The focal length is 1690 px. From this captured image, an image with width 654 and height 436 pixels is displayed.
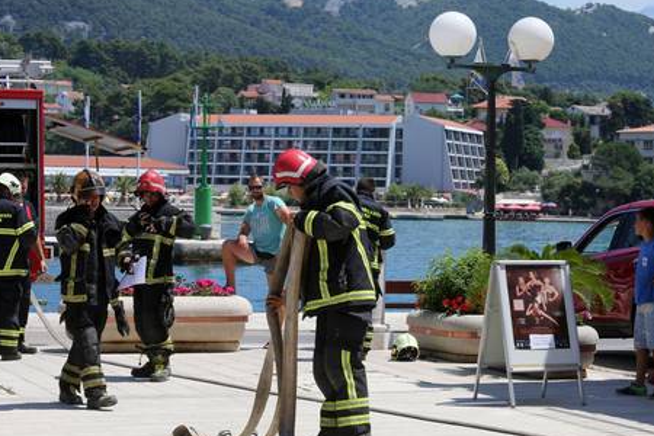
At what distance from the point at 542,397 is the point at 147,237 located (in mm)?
3737

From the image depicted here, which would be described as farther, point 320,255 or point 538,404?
point 538,404

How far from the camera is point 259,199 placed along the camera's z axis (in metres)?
18.7

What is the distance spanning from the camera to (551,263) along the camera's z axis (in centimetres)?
1425

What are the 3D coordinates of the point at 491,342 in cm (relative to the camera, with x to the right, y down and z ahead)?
(147, 110, 1502)

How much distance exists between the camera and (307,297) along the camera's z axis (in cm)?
1066

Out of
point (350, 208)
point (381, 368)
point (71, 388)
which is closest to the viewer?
point (350, 208)

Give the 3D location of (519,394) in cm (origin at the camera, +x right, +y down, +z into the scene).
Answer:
(167, 154, 1469)

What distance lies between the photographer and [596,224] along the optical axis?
1942 centimetres

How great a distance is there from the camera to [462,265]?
1736 centimetres

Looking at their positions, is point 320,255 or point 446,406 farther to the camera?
point 446,406

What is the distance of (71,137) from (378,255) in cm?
741

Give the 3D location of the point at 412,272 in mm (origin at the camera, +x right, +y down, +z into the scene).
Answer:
(3052, 1957, 60771)

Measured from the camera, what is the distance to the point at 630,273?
18.7 metres

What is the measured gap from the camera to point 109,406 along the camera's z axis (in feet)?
43.1

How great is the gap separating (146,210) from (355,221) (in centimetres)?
489

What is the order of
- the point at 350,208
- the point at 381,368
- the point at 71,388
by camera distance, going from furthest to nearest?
1. the point at 381,368
2. the point at 71,388
3. the point at 350,208

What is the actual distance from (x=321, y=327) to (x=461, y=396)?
167 inches

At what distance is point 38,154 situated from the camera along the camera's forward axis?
19.1m

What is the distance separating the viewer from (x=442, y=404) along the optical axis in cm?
1385

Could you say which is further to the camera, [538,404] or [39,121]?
[39,121]

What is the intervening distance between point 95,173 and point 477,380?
11.9 feet

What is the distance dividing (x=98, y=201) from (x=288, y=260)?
320 cm
